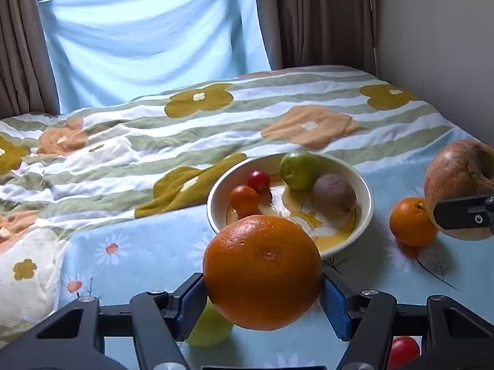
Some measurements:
Operator: Reading this photo right to left, which comes first, the brownish apple seen at (466, 168) or the green apple seen at (300, 168)?
A: the brownish apple
B: the green apple
Robot: A
Operator: If you numbered the brownish apple seen at (466, 168) and the green apple seen at (300, 168) from left to right, which would get number 1: the green apple seen at (300, 168) or the brownish apple seen at (466, 168)?
A: the brownish apple
B: the green apple
Robot: B
Operator: If you crop this photo from the top edge downward, is the small red tomato seen at (405, 349) the last of the two to be cut away, compared with the green apple seen at (300, 168)?
A: yes
B: no
Robot: A
Operator: To slide the small red tomato seen at (405, 349) to the horizontal centre of the photo, which way should it move, right or left?
A: left
B: right
Robot: A
Operator: Relative to the brownish apple seen at (466, 168), does the green apple seen at (300, 168) belong to the background or the foreground of the shot?
A: the background
B: the foreground
Robot: A
Operator: Sorting objects by depth in ascending order, with depth measured from the camera, which comes last, the brownish apple seen at (466, 168) or the green apple seen at (300, 168)?
A: the green apple
B: the brownish apple
Robot: A
